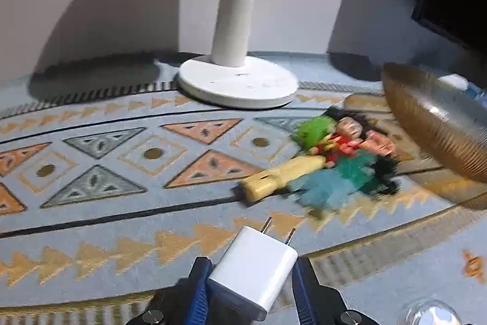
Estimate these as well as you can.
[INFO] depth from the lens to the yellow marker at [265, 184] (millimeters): 197
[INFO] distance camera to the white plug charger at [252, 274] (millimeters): 101
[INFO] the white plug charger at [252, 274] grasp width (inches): 1.0
